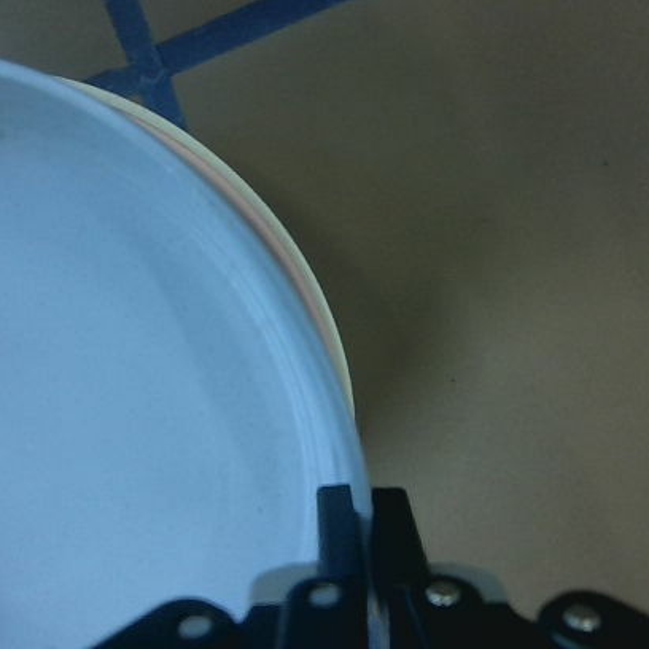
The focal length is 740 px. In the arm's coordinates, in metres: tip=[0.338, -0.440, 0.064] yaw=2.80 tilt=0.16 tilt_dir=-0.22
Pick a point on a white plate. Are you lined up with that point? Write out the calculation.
White plate: pixel (72, 414)
Spot straight below the gripper: (381, 426)
Gap right in the picture ≈ -0.077 m
Gap up in the picture ≈ 0.016 m
Picture right, in the arm's axes = (cos(yaw), sin(yaw)) = (cos(2.80), sin(2.80)) = (-0.942, 0.335)
Picture up, in the arm's axes = (-sin(yaw), cos(yaw)) = (-0.335, -0.942)
Move = gap right × picture right + gap up × picture up = -0.077 × (-0.942, 0.335) + 0.016 × (-0.335, -0.942) = (0.067, -0.041) m
Target = tip + move = (0.338, -0.440) + (0.067, -0.041) = (0.405, -0.481) m
Distance to move = √(0.067² + (-0.041)²) = 0.079 m
Lined up (within 0.02 m)? 0.079 ≥ 0.02, so no
